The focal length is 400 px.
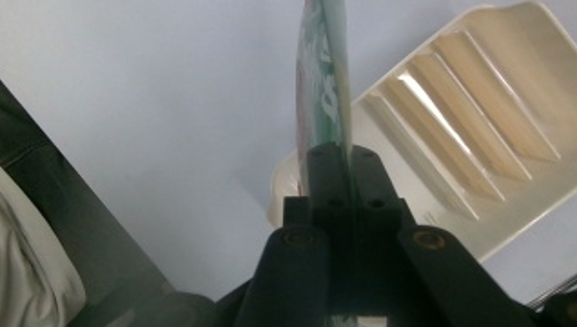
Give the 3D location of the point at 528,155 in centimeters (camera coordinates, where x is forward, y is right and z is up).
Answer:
(31.7, 19.9, 0.7)

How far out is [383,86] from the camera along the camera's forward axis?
1.106 feet

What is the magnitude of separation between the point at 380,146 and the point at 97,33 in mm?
274

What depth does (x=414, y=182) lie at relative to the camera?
1.175ft

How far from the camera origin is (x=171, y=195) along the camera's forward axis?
0.382 metres

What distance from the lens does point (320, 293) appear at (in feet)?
0.199

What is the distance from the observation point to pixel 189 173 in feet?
1.232

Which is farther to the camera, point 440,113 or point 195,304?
point 440,113

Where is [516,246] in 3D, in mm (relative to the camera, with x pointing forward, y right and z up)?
(365, 216, -78)

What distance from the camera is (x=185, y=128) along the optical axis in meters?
0.367

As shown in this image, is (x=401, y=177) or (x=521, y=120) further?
(x=401, y=177)

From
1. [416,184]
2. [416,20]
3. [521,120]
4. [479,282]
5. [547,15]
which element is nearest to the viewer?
[479,282]

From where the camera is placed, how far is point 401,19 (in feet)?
1.088

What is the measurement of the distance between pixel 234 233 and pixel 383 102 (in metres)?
0.185

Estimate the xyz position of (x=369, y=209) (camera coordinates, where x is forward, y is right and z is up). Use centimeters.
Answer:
(8.2, 1.7, -1.0)

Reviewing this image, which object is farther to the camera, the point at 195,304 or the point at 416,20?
the point at 416,20

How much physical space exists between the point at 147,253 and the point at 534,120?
1.206 ft

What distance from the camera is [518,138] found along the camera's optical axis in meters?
0.320

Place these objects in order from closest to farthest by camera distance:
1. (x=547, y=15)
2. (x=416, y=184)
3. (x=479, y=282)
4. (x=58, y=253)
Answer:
(x=479, y=282)
(x=547, y=15)
(x=416, y=184)
(x=58, y=253)

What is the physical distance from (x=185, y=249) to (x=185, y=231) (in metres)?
0.019

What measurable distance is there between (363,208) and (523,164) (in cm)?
29.7

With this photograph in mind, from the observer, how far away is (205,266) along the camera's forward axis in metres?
0.393

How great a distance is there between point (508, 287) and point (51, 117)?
464mm
